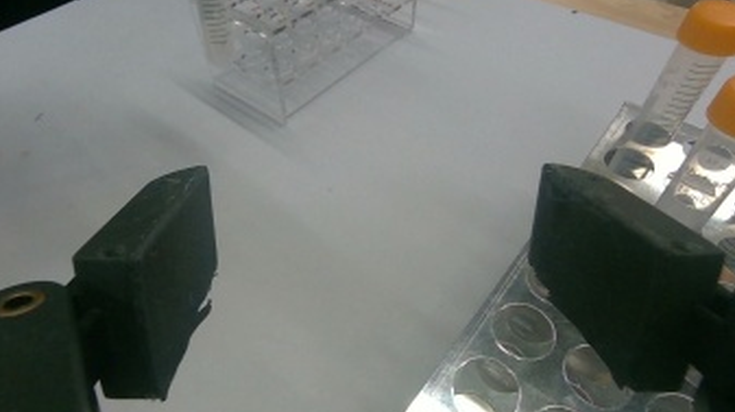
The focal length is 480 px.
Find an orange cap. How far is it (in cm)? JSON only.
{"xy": [720, 22], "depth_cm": 15.7}
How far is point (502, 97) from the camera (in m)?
0.338
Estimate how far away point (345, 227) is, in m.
0.271
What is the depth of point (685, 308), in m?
0.070
